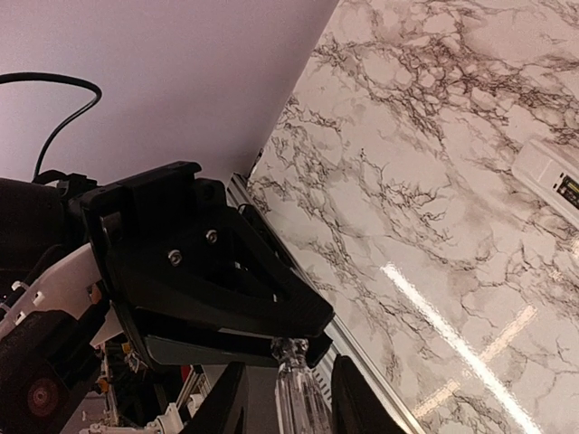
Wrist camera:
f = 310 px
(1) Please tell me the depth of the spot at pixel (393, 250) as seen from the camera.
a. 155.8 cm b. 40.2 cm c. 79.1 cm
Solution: b.
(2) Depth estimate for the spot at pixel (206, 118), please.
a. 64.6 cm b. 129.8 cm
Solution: a.
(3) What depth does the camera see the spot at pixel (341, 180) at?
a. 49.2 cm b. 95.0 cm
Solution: a.
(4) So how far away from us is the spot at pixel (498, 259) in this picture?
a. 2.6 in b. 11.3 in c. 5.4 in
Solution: b.
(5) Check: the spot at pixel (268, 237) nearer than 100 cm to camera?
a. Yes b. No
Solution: a.
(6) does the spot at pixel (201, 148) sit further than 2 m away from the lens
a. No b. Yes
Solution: a.
